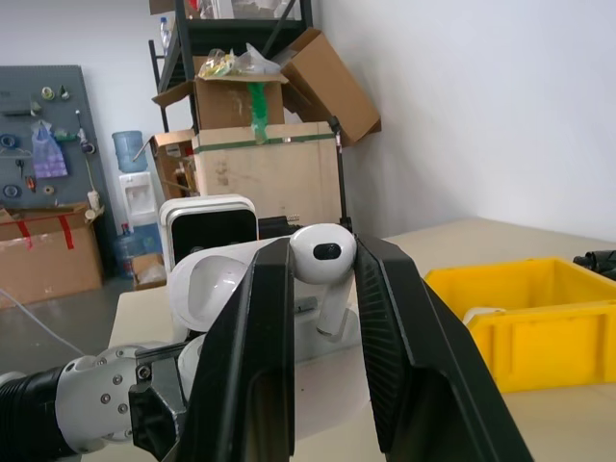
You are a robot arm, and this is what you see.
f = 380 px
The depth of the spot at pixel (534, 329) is 31.1 cm.
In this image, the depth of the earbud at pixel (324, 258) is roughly 9.5 cm.
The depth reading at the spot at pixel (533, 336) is 31.4 cm.
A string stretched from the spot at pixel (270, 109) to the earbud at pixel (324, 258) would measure 109.0 cm.
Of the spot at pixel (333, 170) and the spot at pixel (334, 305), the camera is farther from the spot at pixel (333, 170).
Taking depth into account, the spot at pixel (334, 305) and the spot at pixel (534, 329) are 28.2 cm apart.
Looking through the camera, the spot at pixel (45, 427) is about 20.6 cm away.
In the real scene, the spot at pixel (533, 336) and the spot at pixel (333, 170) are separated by 91.3 cm, point to point.
